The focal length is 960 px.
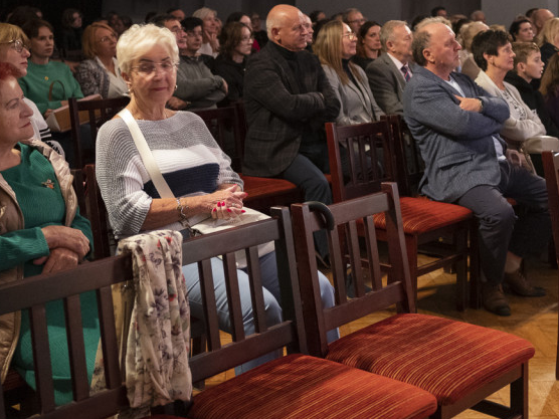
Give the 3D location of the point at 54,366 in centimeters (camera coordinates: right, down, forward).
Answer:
(-51, 36, 224)

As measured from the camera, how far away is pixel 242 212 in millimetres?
2955

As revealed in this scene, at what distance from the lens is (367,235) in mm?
2557

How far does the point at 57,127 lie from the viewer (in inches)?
196

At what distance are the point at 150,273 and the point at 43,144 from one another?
790 mm

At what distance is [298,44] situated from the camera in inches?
188

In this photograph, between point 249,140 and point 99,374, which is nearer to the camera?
point 99,374

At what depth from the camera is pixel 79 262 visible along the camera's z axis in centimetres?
251

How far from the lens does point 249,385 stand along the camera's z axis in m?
2.18

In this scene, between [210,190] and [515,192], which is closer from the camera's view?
[210,190]

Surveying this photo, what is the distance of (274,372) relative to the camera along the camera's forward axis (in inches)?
88.6

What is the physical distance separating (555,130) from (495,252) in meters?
1.26

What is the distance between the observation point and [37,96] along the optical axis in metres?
5.36

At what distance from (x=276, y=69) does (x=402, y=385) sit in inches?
109

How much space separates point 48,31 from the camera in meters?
5.42

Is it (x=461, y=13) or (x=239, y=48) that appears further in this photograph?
(x=461, y=13)

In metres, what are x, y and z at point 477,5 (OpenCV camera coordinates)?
(2.52, -2.61, 12.19)

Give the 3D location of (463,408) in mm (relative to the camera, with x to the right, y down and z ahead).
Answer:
(440, 475, 2285)

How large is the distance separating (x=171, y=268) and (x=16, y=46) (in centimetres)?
211

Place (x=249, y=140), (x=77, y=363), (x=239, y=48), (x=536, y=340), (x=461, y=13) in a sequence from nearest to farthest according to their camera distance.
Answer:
(x=77, y=363) < (x=536, y=340) < (x=249, y=140) < (x=239, y=48) < (x=461, y=13)

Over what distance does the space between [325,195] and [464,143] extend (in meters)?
0.75

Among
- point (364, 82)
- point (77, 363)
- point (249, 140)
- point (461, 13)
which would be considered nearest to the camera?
point (77, 363)

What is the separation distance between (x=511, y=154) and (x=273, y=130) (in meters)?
1.17
